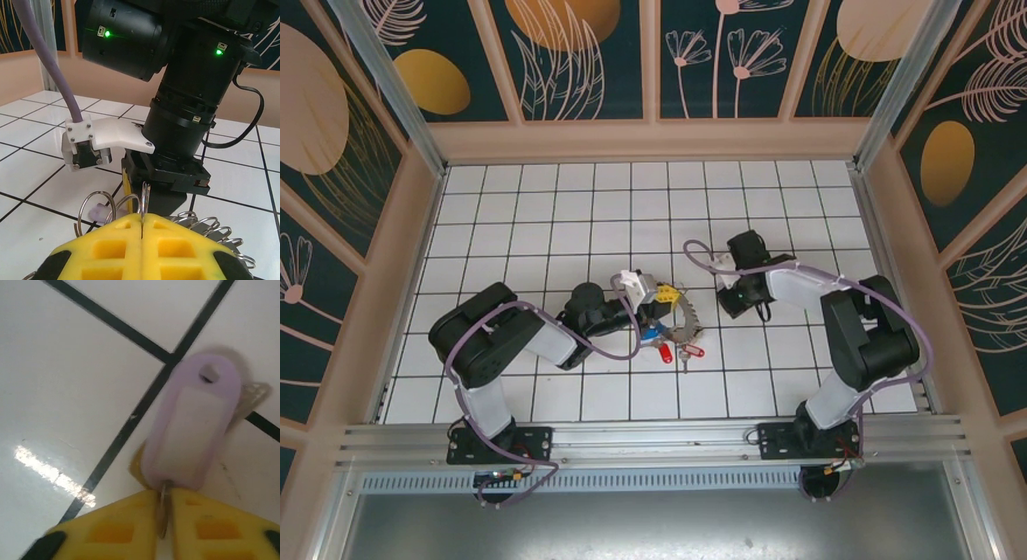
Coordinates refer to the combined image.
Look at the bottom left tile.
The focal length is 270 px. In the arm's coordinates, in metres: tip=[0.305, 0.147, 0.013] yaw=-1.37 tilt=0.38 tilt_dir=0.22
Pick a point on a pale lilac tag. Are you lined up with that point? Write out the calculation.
Pale lilac tag: pixel (192, 424)
Where the gripper would land: (164, 499)
Gap right in the picture: about 0.011 m
Gap up in the picture: about 0.027 m
Picture right, in the arm's axes = (cos(yaw), sin(yaw)) = (cos(-1.37), sin(-1.37)) = (0.199, -0.980)
Picture up, in the arm's axes = (-sin(yaw), cos(yaw)) = (0.980, 0.199)
Move = gap right * picture right + gap up * picture up = 0.011 * (0.199, -0.980) + 0.027 * (0.980, 0.199) = (0.029, -0.005) m
Target = tip + move = (0.305, 0.147) + (0.029, -0.005) = (0.334, 0.142) m
Length of the move = sqrt(0.029^2 + (-0.005)^2) = 0.029 m
Lined up (within 0.02 m)? 0.029 >= 0.02, so no
